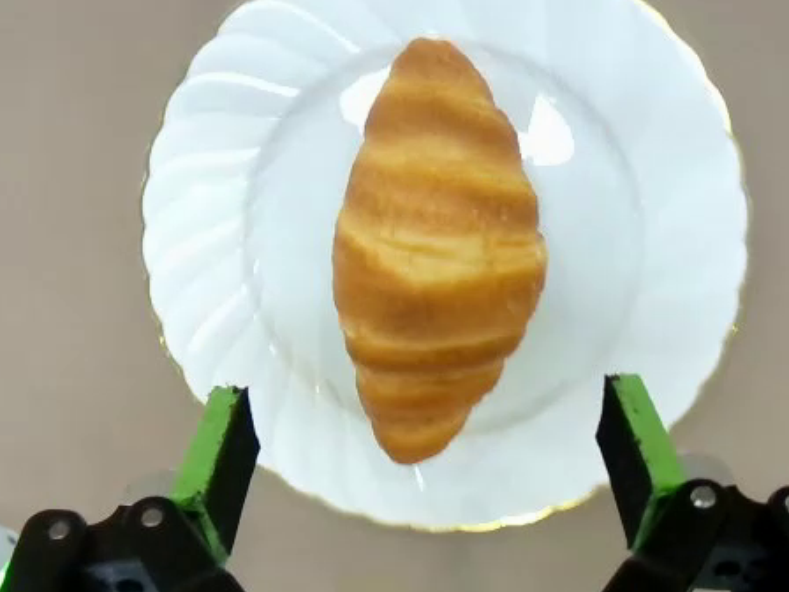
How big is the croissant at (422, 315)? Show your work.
True size ≈ 13.2 cm
Edges: (385, 449), (487, 84)
Size in pixels = √((487 - 385)² + (449 - 84)²) = 379 px
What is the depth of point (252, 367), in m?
0.238
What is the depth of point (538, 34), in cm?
20.5
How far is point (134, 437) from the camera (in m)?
0.263
